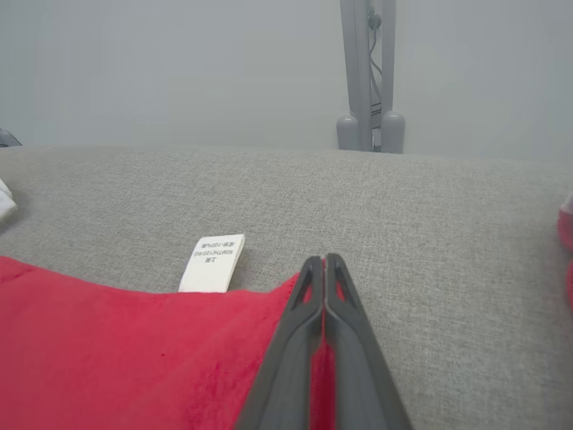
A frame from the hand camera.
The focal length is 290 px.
estimated depth of the point at <507, 243> (centimetres) ... 13.2
real distance the point at <39, 122> to the point at <175, 267> (centimetres) ... 86.9
shallower of the point at <79, 250> and the point at <552, 213> ... point at <552, 213>
the point at <39, 122> or the point at <175, 267> in front ... point at <175, 267>
depth at the point at <467, 120> (centimetres) ... 42.5
Distance (the point at <507, 243>, the point at <467, 120>) (centimetres) ... 37.5
estimated depth of the point at <307, 19> (centimetres) ... 40.0
the point at <79, 250> distance from the point at <307, 19> (centimetres) ... 38.9
